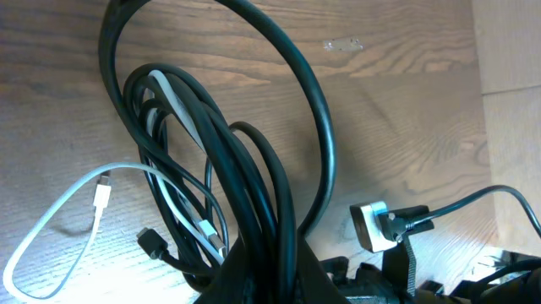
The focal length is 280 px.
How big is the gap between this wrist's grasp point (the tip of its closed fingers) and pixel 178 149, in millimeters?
181

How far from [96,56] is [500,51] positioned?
0.82 meters

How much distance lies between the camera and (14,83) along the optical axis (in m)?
0.19

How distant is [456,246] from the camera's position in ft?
1.91

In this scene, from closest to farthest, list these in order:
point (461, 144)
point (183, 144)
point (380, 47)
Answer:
1. point (183, 144)
2. point (380, 47)
3. point (461, 144)

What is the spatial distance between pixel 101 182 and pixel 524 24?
2.800 ft

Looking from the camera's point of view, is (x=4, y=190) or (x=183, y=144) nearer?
(x=4, y=190)

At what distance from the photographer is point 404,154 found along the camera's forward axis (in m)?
0.47

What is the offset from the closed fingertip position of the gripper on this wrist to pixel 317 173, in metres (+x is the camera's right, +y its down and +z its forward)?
(0.058, -0.007, 0.253)

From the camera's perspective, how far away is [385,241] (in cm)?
22.6

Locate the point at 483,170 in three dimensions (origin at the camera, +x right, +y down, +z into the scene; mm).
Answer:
(526, 44, 677)

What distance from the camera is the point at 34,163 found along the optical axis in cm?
19.3

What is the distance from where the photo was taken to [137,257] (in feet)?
0.75

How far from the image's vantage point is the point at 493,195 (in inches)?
28.34

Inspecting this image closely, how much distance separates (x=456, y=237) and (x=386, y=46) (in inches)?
17.11

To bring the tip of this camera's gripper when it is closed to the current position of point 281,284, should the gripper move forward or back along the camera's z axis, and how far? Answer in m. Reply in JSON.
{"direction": "back", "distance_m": 0.025}

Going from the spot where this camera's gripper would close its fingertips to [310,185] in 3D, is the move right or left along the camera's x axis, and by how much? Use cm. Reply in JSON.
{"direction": "right", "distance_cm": 4.8}

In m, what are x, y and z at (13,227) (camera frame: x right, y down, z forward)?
(-0.177, 0.051, 0.186)

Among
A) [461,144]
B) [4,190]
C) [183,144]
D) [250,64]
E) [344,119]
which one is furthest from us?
[461,144]

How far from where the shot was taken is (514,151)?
670 millimetres

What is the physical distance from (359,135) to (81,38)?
34.0cm

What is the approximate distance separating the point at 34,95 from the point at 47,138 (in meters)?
0.03

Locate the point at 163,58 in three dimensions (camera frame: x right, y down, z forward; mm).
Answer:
(-98, -84, 245)

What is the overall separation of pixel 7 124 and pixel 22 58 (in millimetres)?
47

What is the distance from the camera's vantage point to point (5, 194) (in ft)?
0.60

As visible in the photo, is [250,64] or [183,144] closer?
[183,144]

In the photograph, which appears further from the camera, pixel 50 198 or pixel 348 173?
pixel 348 173
